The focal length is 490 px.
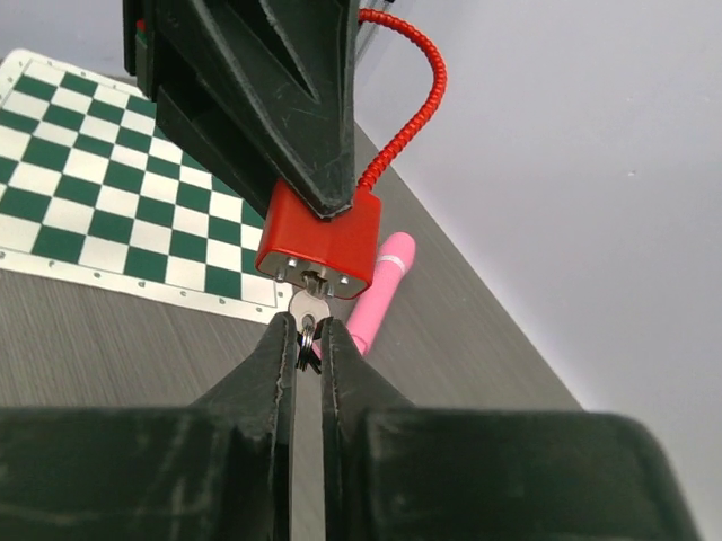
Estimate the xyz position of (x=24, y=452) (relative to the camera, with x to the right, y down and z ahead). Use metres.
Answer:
(-0.023, 0.012, 0.031)

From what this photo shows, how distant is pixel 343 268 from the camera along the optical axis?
0.14 m

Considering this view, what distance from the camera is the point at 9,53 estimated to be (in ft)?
1.89

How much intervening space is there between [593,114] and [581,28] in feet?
0.36

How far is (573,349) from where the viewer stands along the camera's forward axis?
0.68 meters

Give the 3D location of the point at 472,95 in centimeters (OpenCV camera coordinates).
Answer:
(16.5, -26.3, 74.6)

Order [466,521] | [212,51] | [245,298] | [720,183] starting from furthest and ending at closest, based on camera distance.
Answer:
[720,183] > [245,298] > [212,51] > [466,521]

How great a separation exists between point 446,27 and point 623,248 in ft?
1.38

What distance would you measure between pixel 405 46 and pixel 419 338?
52.0cm

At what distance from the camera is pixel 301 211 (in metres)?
0.14

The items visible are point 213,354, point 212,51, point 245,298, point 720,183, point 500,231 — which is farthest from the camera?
point 500,231

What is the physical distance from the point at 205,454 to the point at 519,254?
2.379 ft

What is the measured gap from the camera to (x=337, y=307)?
53.4cm

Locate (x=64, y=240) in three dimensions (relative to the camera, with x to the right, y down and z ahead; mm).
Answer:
(-259, -26, 403)

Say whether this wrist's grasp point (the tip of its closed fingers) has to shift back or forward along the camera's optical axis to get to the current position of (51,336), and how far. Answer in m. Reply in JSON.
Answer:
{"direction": "forward", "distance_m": 0.197}

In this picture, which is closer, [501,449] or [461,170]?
[501,449]

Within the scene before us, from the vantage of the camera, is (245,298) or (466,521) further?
(245,298)

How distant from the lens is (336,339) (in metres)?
0.12

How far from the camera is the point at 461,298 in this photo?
67.9 centimetres

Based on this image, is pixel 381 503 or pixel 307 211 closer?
pixel 381 503

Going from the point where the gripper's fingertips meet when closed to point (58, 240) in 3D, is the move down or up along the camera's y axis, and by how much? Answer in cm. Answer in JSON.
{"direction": "up", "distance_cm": 4.3}

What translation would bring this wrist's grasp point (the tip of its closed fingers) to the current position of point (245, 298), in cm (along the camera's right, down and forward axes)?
(-9.8, 1.0, 32.4)

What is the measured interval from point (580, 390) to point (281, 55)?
0.65 meters

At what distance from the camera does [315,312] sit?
0.14 metres

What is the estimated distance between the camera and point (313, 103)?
0.478 ft

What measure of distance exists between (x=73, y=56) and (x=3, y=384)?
50.7cm

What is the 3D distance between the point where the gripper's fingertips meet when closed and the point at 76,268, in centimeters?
33.1
